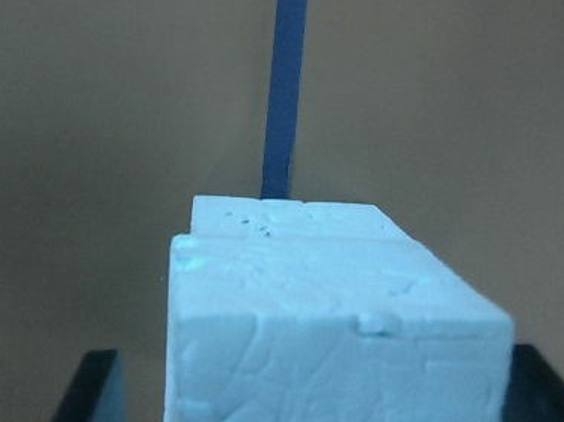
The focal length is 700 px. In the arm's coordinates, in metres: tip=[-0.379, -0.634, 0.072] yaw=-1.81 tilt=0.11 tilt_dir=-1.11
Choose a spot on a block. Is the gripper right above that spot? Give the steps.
Block: pixel (335, 357)
Spot straight below the gripper: (305, 371)
Error right in the image ≈ 0.003 m
Error up in the image ≈ 0.011 m
Image right, in the arm's axes = (cos(yaw), sin(yaw)) = (cos(-1.81), sin(-1.81)) = (-0.237, -0.972)
Image up, in the arm's axes = (-sin(yaw), cos(yaw)) = (0.972, -0.237)
Move = error right × image right + error up × image up = 0.003 × (-0.237, -0.972) + 0.011 × (0.972, -0.237) = (0.010, -0.006) m
Goal = tip + move = (-0.379, -0.634) + (0.010, -0.006) = (-0.369, -0.640) m
Length of the move = √(0.010² + (-0.006)²) = 0.012 m
Lined up (within 0.02 m)? 0.012 < 0.02, so yes
